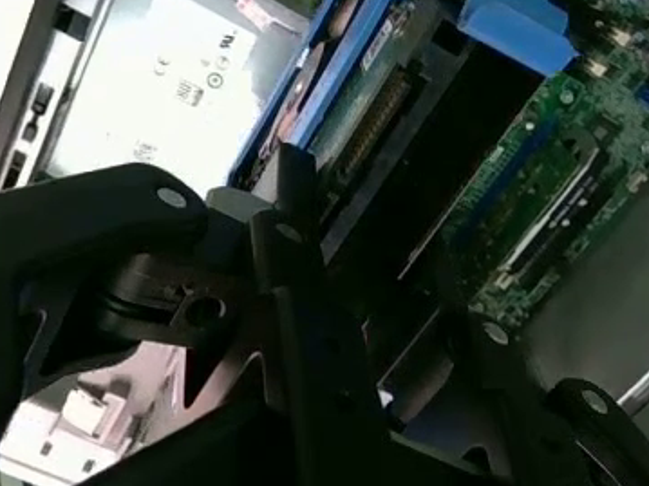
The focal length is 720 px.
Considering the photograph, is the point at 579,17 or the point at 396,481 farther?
the point at 579,17

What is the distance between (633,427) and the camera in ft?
0.383

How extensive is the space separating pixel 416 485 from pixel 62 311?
5.1 cm

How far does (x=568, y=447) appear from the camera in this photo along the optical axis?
9.6 cm

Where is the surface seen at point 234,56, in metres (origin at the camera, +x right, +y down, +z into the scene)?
(-0.038, -0.077, 0.298)

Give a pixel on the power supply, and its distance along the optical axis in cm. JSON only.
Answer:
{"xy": [187, 38], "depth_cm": 29.4}

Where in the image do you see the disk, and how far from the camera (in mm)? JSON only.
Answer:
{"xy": [438, 38], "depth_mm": 127}

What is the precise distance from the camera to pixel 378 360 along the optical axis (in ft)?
0.443

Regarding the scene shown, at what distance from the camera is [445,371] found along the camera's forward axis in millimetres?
121

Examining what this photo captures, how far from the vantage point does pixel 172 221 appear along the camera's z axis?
0.105 m

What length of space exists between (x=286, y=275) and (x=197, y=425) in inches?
1.11

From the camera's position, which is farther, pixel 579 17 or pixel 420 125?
pixel 579 17

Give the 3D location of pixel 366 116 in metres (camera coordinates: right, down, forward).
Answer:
(0.008, -0.023, 0.135)

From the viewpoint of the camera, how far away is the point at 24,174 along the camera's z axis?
310 mm

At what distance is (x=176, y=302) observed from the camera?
0.350ft

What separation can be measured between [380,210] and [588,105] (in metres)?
0.364

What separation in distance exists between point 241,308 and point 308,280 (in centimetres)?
1.5

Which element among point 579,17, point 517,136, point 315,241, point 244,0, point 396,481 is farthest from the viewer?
point 517,136

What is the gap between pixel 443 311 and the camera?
0.129m
